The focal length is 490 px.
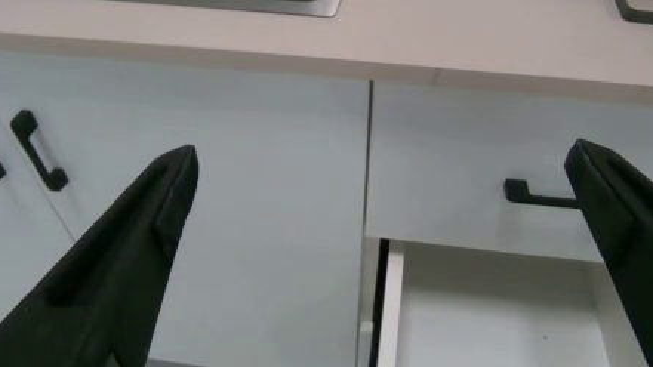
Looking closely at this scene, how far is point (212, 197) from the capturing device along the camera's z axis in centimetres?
51.9

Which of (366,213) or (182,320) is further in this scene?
(182,320)

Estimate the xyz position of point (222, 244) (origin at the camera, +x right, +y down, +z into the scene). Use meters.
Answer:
(-0.122, 0.072, 0.573)

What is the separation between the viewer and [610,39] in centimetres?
39.0

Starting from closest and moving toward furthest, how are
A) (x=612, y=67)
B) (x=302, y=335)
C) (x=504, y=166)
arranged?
(x=612, y=67) < (x=504, y=166) < (x=302, y=335)

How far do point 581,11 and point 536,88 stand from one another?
0.139 m

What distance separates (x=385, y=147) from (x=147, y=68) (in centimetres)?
21.4

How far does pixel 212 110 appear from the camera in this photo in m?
0.435

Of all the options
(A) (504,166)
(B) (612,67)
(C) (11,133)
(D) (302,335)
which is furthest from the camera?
(D) (302,335)

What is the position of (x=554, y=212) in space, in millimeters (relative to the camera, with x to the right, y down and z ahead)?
(220, 28, 458)

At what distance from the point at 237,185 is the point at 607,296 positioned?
1.644 feet

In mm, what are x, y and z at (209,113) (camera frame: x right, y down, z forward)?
(-105, -63, 439)

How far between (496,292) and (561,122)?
0.342 m

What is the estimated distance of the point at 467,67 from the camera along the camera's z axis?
0.356 meters

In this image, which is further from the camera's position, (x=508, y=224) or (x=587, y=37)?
(x=508, y=224)

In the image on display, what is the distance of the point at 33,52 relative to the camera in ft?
1.361

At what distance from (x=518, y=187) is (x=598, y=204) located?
34.3 centimetres

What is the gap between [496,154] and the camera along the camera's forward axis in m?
0.422

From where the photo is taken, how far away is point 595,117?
379mm

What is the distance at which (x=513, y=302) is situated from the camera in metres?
0.650

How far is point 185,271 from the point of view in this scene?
0.627m

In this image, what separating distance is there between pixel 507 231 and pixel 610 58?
19.2cm
